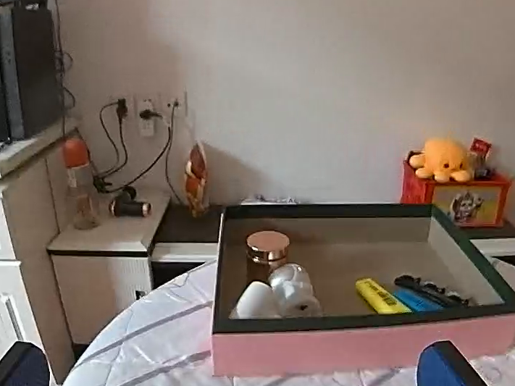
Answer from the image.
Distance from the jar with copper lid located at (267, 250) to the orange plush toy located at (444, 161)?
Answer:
99.6 cm.
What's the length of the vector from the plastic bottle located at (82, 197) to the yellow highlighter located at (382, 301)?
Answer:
98.9 cm.
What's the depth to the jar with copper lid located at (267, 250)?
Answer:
44.4 cm.
